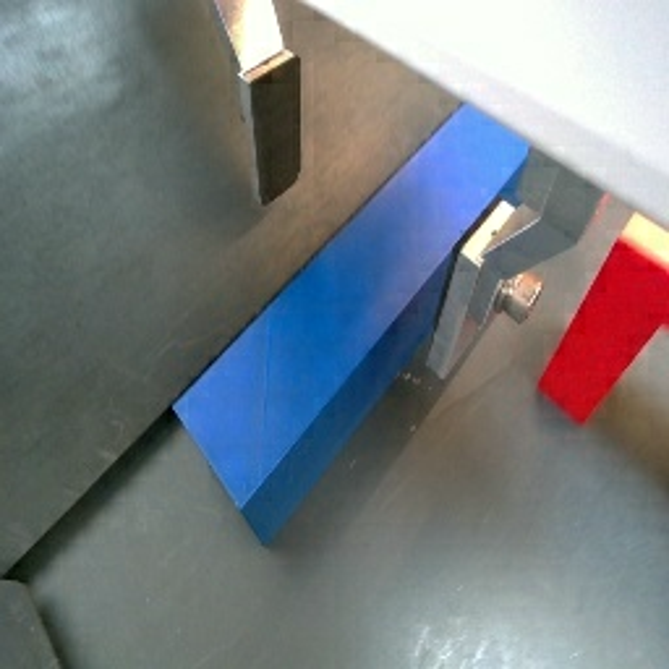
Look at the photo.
What distance is pixel <22, 484> from the camera at in centimetres? Format: JSON
=> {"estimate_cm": 14.5}
Tell which is farther away: pixel <351, 607> or pixel <375, 448>. Format: JSON
=> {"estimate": "pixel <375, 448>"}
Pixel <113, 317> — depth in centimetres? Format: JSON
=> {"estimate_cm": 15.8}
Estimate how far from the lens pixel <92, 236> is. Give it in centimetres. Format: JSON
=> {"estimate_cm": 15.5}
what is distance of pixel <27, 518> to the camera
Give it in centimetres. Format: JSON
=> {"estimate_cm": 14.6}
please estimate depth for pixel <147, 56>
Give it in centimetres. Format: JSON
=> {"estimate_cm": 16.3}
